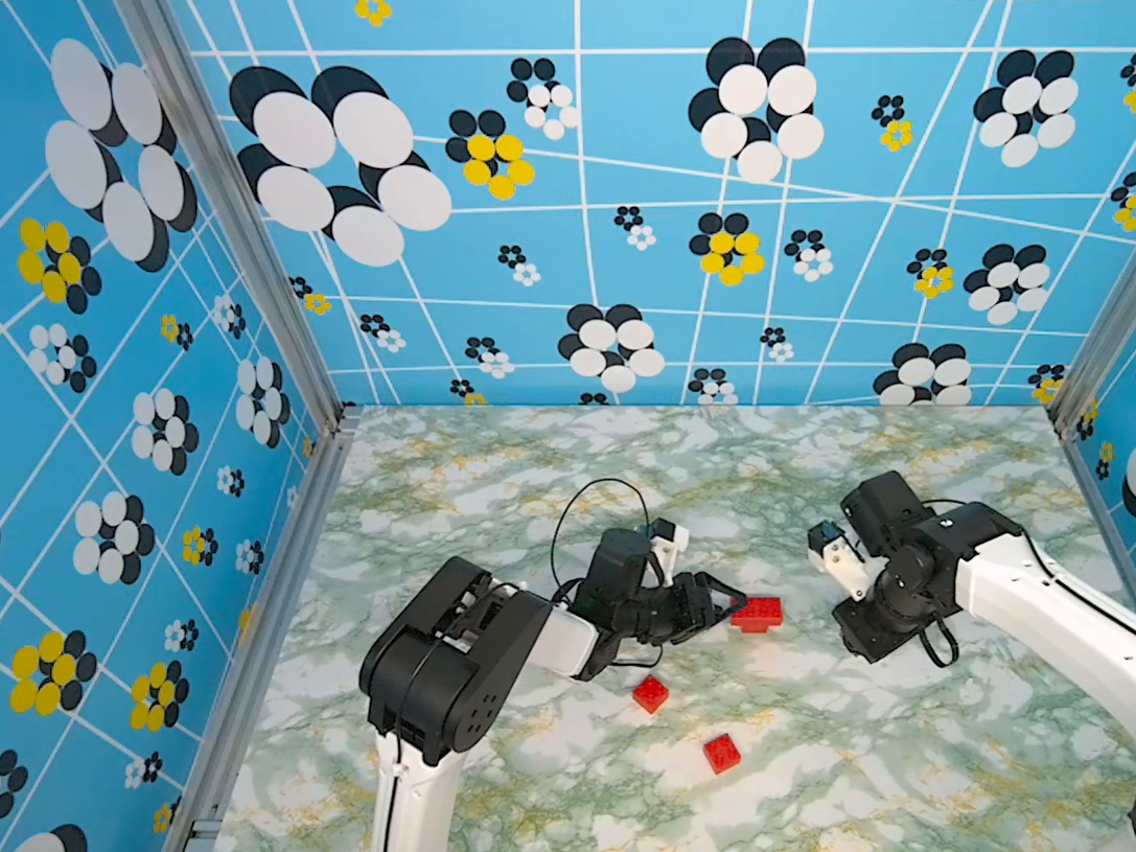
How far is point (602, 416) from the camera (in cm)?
123.3
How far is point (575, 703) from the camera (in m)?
0.927
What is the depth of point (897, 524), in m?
0.693
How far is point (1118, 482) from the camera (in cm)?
113.2
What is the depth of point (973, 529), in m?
0.622
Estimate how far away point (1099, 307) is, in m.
1.108
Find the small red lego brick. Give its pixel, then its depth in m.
(723, 756), 0.866 m
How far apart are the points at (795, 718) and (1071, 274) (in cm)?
71.3
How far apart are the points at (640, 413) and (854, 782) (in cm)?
62.9
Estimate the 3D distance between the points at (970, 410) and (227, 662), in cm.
114.3
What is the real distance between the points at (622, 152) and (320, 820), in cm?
84.9
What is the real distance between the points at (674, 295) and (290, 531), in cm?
67.0
